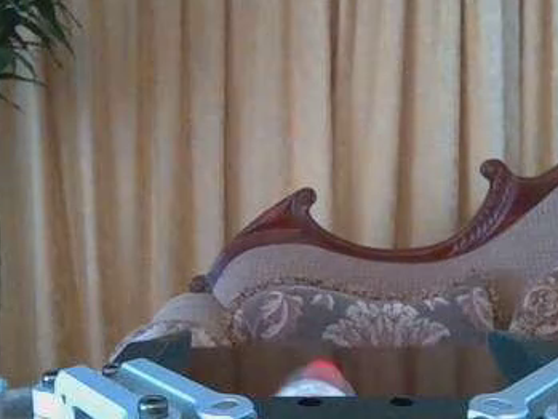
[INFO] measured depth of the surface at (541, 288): 157cm.
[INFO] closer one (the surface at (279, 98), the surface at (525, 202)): The surface at (525, 202).
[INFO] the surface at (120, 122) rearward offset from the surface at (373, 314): 79cm.
